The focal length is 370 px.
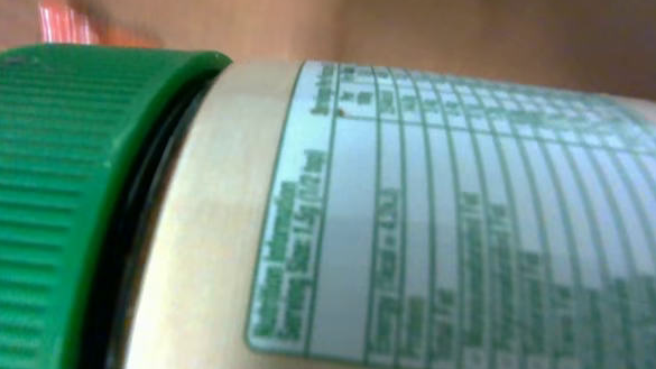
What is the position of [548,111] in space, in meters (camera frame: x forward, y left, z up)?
(0.069, -0.042, 0.014)

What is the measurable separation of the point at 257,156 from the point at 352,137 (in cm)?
1.6

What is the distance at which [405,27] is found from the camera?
0.574 ft

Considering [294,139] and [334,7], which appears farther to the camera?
[334,7]

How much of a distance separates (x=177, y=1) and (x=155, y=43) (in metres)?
0.02

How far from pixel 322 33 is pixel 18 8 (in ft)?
0.47

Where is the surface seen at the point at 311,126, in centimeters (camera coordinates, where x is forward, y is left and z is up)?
(6.2, 0.3, 1.0)

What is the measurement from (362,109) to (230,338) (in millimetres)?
42

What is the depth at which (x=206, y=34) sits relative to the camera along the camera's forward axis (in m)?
0.17

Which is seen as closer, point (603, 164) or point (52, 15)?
point (603, 164)

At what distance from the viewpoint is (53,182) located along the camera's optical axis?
52 mm

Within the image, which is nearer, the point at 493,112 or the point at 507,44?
the point at 493,112

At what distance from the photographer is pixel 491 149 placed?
6.1 cm

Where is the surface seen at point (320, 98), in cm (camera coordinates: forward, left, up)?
(6.7, 0.1, 1.6)

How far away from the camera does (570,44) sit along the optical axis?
18.1cm

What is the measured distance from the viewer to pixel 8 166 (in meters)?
0.05

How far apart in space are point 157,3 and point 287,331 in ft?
0.58

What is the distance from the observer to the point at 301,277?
49mm

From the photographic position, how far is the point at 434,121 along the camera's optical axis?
0.210ft

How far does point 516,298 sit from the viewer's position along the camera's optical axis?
5.1 cm

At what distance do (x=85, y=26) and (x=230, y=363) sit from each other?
0.612 ft
